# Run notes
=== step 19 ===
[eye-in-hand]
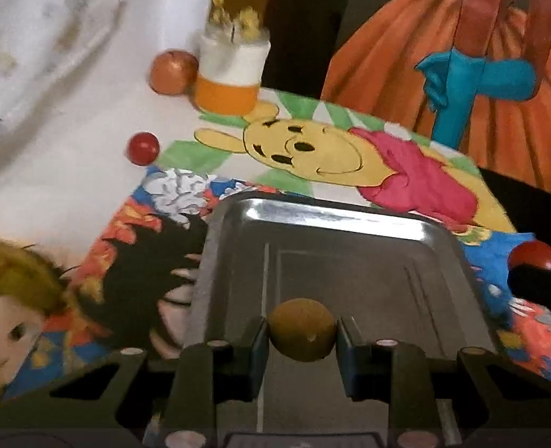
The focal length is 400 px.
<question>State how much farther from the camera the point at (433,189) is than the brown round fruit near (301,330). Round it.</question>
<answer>29cm, approximately.</answer>
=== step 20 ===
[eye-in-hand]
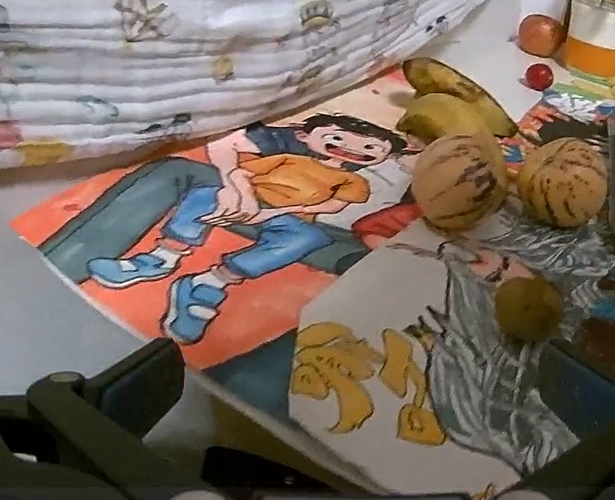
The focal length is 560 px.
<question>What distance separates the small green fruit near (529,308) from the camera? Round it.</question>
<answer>Roughly 21cm.</answer>
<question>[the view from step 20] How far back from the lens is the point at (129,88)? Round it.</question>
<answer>About 27cm.</answer>
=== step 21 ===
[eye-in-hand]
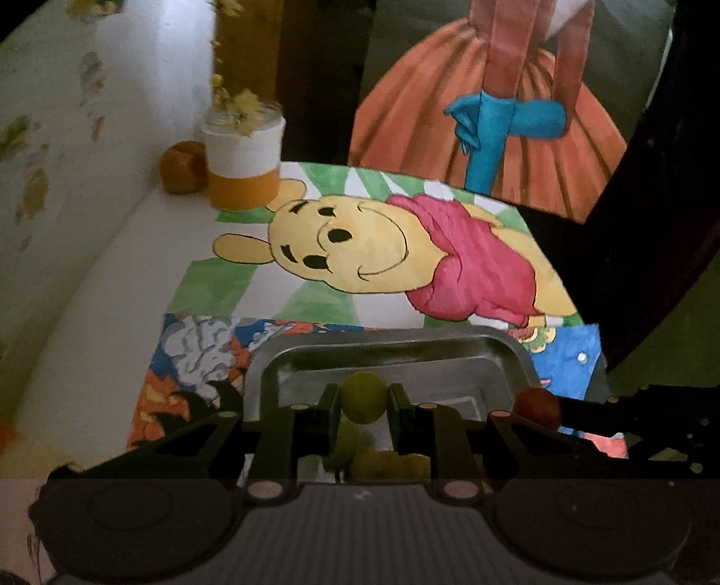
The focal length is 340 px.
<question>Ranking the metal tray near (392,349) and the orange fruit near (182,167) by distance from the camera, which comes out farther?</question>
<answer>The orange fruit, by depth.</answer>
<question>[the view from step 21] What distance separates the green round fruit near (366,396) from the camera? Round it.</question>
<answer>Around 15cm.</answer>
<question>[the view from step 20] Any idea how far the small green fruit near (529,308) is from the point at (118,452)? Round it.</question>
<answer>Roughly 18cm.</answer>
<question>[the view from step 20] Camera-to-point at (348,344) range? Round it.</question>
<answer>I'd say 22cm.</answer>
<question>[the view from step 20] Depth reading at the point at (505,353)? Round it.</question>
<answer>Close to 22cm.</answer>
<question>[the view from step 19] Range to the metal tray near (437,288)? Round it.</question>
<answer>29cm.</answer>
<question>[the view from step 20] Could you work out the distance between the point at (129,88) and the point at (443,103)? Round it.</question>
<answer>About 21cm apart.</answer>
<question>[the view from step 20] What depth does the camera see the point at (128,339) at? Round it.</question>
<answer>Its depth is about 23cm.</answer>
